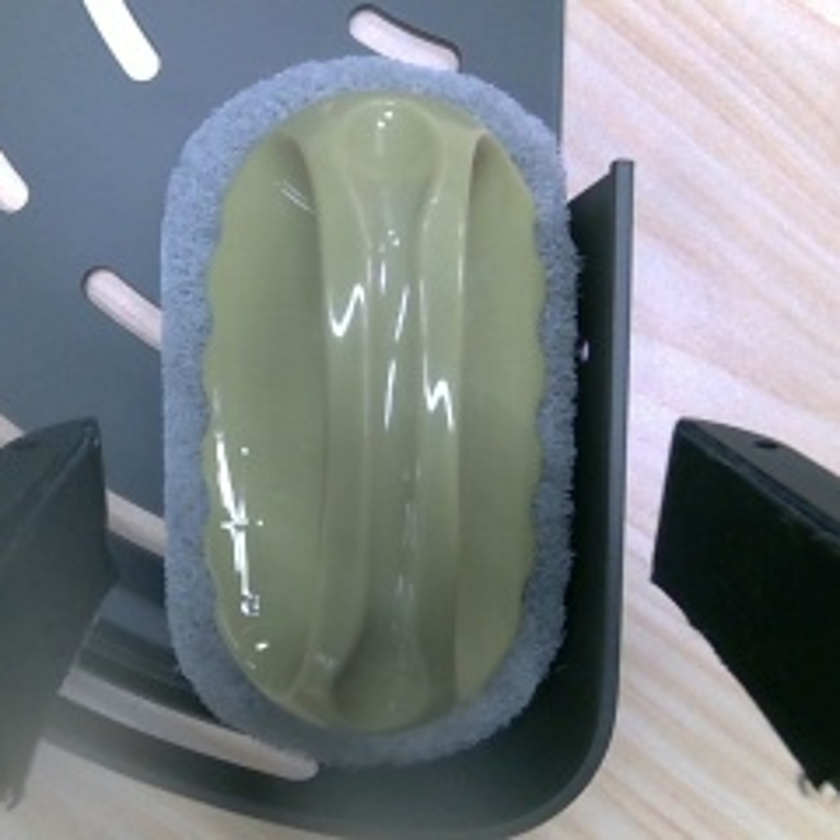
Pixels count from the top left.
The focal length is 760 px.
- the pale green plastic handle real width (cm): 6.0
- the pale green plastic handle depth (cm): 12.1
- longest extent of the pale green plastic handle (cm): 10.7
